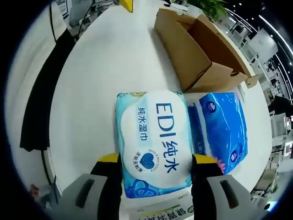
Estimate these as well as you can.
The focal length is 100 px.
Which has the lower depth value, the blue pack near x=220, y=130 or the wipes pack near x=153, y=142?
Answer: the wipes pack
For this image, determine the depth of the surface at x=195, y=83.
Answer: 14.1 cm
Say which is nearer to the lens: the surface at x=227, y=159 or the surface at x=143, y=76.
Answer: the surface at x=227, y=159
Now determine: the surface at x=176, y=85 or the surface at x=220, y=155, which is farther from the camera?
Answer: the surface at x=176, y=85
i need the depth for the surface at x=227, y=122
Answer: 11.1 cm
